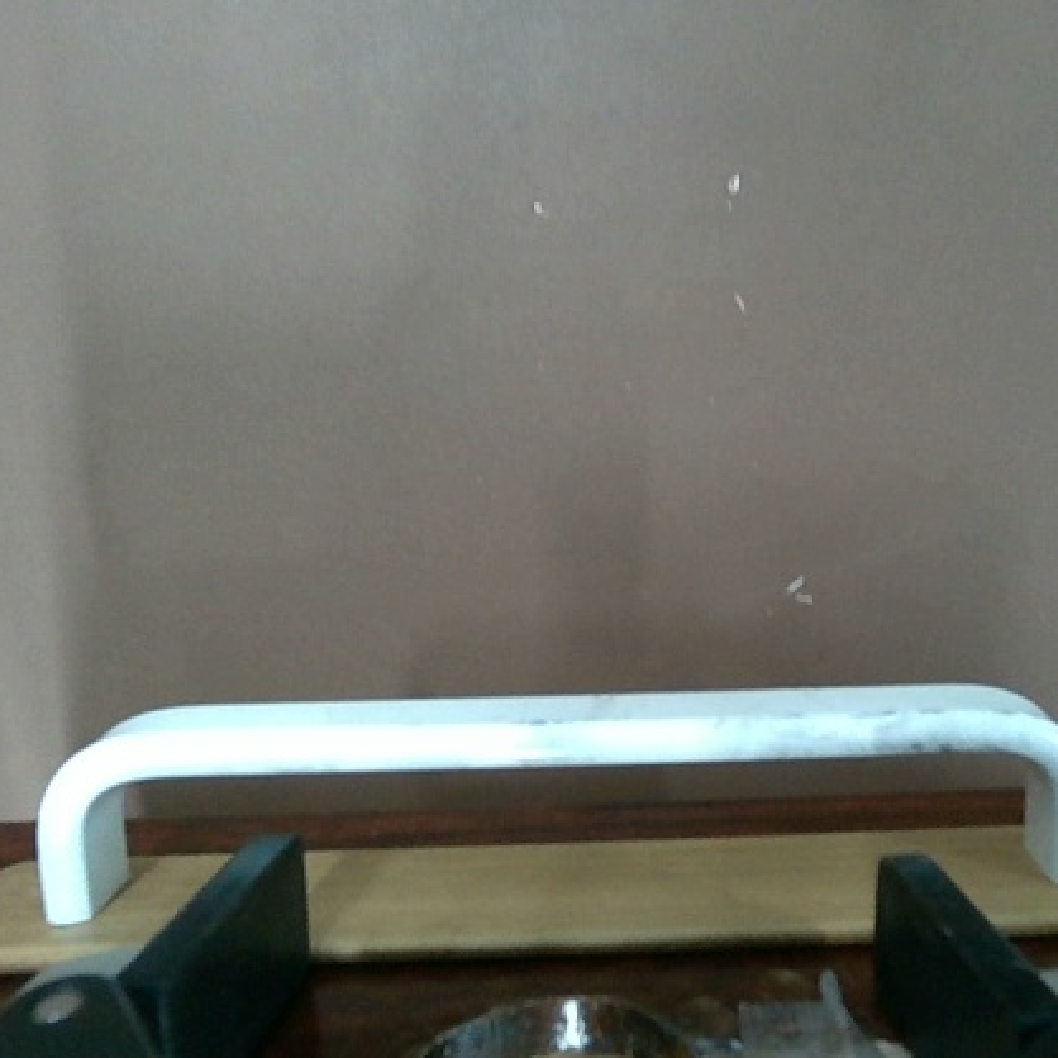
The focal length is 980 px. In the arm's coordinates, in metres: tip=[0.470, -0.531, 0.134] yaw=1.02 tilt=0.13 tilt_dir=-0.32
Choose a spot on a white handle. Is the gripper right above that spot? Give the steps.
White handle: pixel (841, 722)
Spot straight below the gripper: (613, 620)
Offset right in the image ≈ 0.043 m
Offset up in the image ≈ 0.024 m (as if seen from straight overhead; perspective puts the point's pixel below the landing spot)
Image right, in the arm's axes = (cos(yaw), sin(yaw)) = (cos(1.02), sin(1.02)) = (0.523, 0.852)
Image up, in the arm's axes = (-sin(yaw), cos(yaw)) = (-0.852, 0.523)
Move = offset right × image right + offset up × image up = 0.043 × (0.523, 0.852) + 0.024 × (-0.852, 0.523) = (0.002, 0.049) m
New position = tip + move = (0.470, -0.531) + (0.002, 0.049) = (0.472, -0.482) m
Length of the move = √(0.002² + 0.049²) = 0.049 m
Lined up (within 0.02 m)? 0.049 ≥ 0.02, so no
